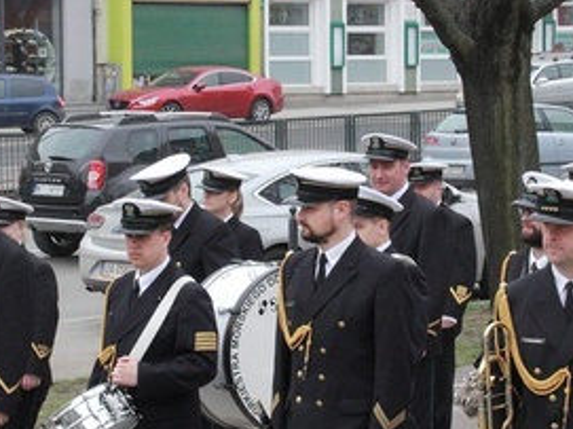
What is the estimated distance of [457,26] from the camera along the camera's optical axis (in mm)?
15663

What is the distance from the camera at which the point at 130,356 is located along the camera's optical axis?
8.13 meters

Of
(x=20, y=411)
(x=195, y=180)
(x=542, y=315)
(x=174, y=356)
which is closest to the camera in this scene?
(x=542, y=315)

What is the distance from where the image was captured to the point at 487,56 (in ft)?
51.7

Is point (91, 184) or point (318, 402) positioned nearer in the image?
point (318, 402)

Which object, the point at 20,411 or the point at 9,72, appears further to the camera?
the point at 9,72

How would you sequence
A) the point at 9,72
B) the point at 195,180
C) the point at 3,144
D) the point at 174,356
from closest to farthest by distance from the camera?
the point at 174,356 → the point at 195,180 → the point at 3,144 → the point at 9,72

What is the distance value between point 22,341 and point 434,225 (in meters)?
2.91

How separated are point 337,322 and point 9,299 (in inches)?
79.8

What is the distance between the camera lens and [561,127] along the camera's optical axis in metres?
30.2

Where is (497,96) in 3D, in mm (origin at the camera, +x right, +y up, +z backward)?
(1691, 946, -15841)

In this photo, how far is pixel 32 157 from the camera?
24.8 metres

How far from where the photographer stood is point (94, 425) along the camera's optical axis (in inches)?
314

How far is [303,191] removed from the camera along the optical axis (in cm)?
760

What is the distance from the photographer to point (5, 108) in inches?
1692

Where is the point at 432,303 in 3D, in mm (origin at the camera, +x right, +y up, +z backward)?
(796, -485, -10770)

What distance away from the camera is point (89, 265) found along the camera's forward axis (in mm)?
19434

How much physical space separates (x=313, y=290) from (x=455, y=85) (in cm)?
5527

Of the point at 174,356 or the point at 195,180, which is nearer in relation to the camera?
the point at 174,356

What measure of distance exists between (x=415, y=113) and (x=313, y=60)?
2308 cm

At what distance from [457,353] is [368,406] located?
873 centimetres

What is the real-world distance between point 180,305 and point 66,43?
1752 inches

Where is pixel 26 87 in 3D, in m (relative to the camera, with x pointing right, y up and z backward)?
(-5.74, 2.80, -43.51)
